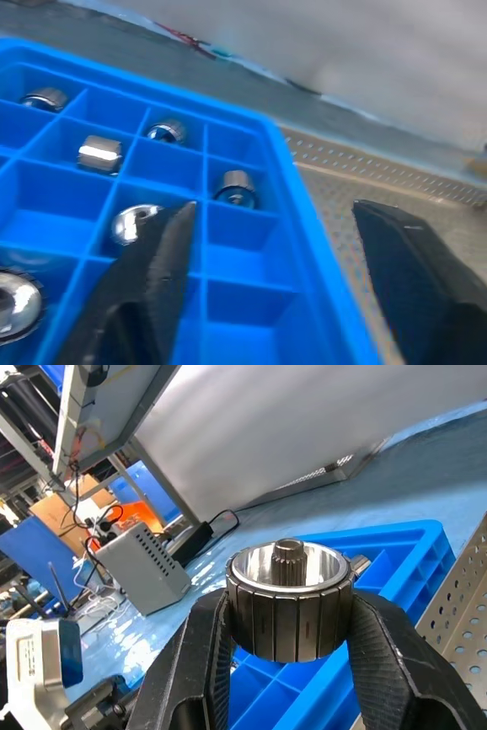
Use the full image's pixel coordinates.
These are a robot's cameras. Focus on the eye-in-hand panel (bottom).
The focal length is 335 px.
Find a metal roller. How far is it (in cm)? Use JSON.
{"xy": [291, 598], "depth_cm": 7.7}
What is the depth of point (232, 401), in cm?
83.6
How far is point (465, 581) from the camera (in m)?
0.26
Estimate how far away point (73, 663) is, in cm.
19.9
